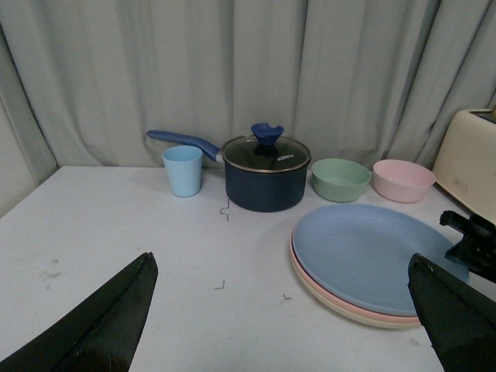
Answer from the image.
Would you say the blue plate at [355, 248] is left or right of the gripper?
right
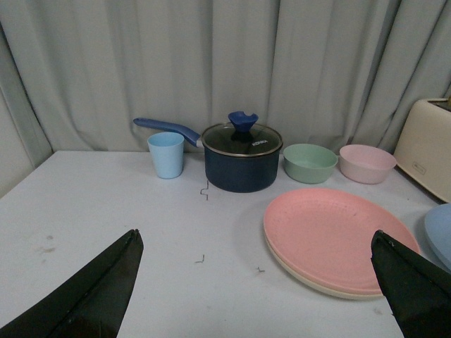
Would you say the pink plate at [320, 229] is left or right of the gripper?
right
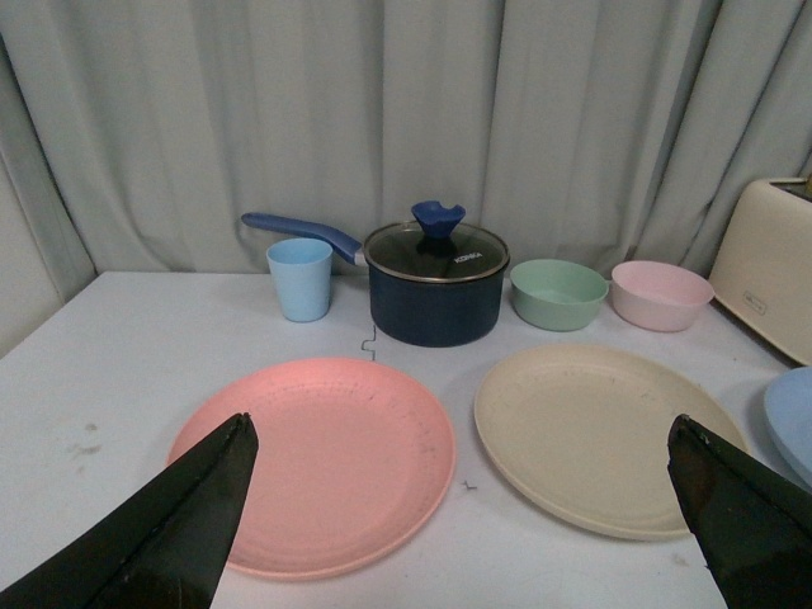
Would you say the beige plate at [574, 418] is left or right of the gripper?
right
